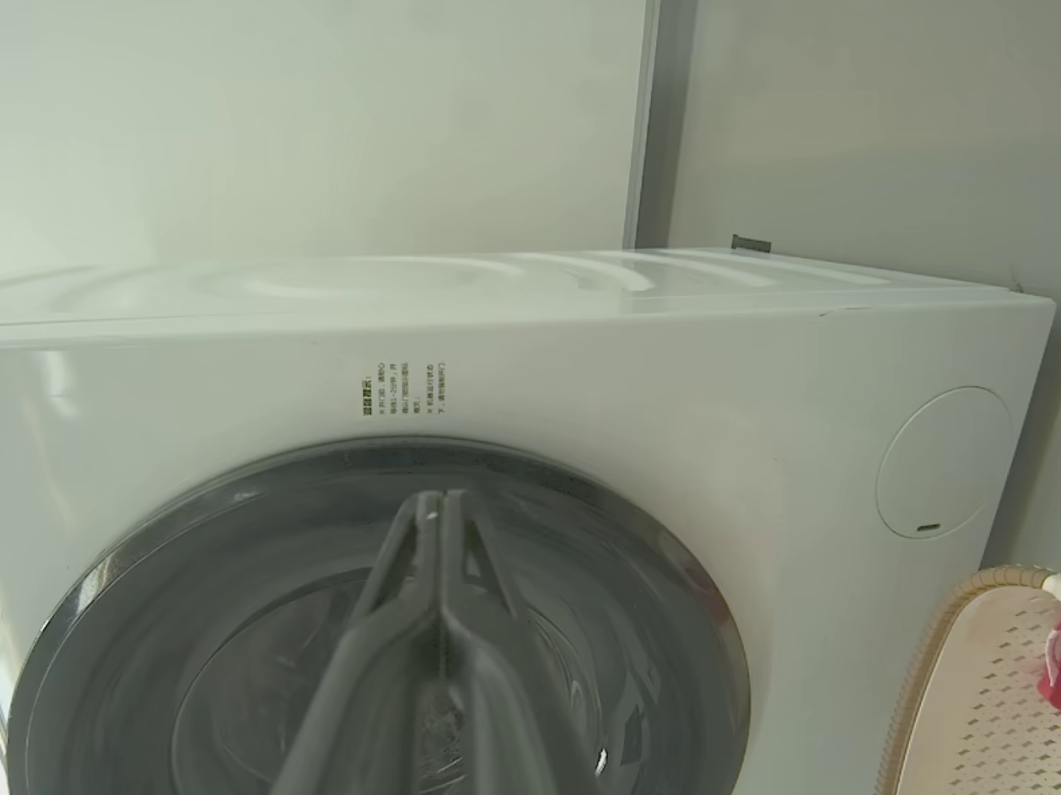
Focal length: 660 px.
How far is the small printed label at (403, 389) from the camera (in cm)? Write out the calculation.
Physical size ≈ 5.1 cm
Opposite edges: (361, 389), (447, 389)
Size in the image = 447 − 361 = 86 px
Depth = focal length × physical size ÷ size in the image = 660 × 5.1 ÷ 86 = 39.1 cm
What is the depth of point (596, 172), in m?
1.04
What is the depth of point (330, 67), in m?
0.90
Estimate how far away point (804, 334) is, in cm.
41.7
